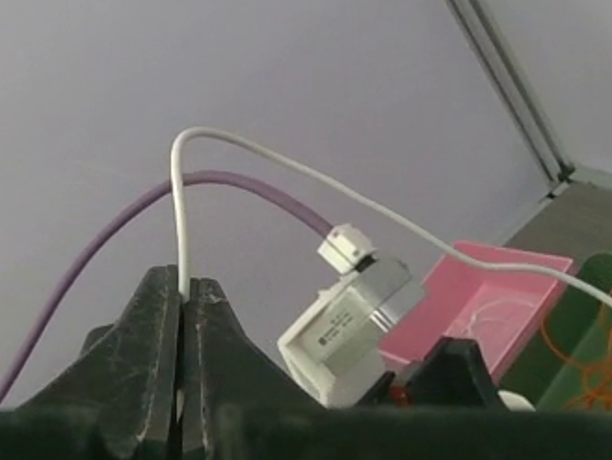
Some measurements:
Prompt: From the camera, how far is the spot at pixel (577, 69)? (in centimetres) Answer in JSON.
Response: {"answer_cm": 83.5}

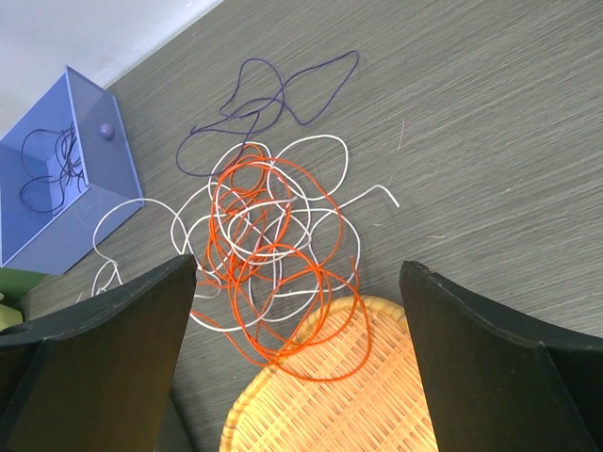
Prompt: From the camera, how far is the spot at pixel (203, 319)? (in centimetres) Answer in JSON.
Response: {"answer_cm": 35.9}

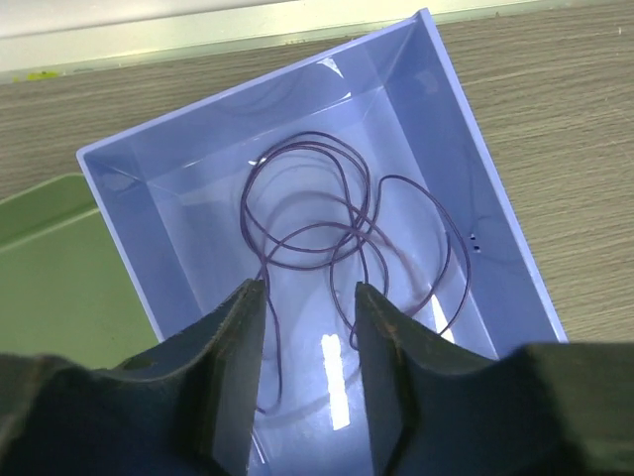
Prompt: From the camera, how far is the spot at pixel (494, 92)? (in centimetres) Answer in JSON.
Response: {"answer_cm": 24.8}

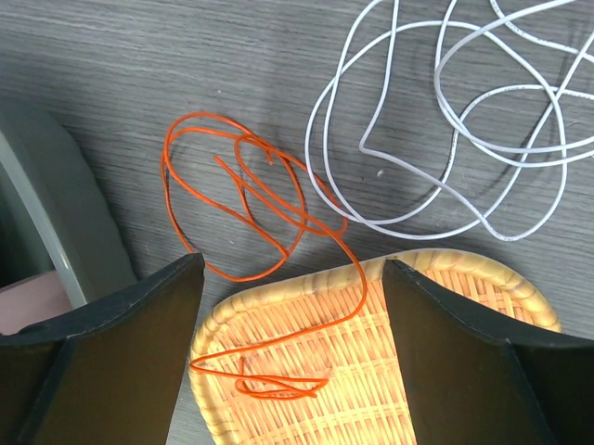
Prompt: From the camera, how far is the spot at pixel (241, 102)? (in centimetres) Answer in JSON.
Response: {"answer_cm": 18.5}

